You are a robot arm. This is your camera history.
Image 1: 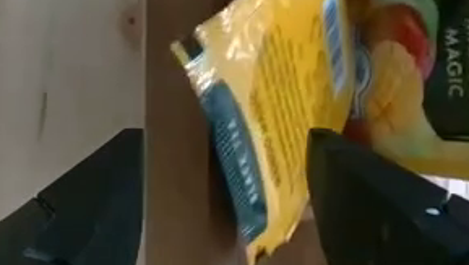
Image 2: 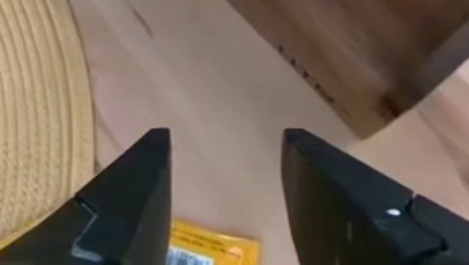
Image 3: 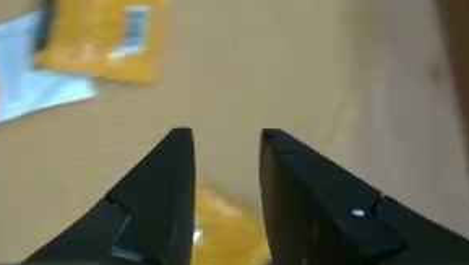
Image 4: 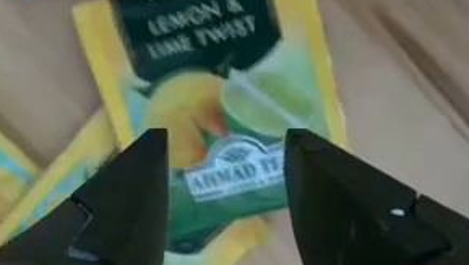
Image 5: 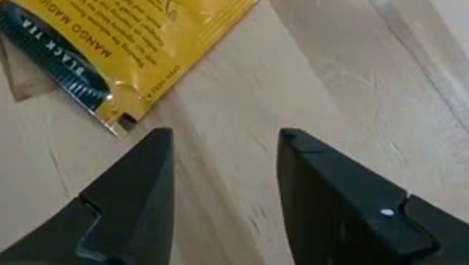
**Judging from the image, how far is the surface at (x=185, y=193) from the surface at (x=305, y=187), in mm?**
approx. 56 mm

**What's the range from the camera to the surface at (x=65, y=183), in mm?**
approx. 136 mm

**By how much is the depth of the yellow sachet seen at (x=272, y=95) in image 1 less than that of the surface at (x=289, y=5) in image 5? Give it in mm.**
54 mm

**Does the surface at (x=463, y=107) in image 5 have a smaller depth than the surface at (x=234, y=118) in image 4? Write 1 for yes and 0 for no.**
0

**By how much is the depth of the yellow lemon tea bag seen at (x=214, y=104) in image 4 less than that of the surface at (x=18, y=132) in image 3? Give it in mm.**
160 mm

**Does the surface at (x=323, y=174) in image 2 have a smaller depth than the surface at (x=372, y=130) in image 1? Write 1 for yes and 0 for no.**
1

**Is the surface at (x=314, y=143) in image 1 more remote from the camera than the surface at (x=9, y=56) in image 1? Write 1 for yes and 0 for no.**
0

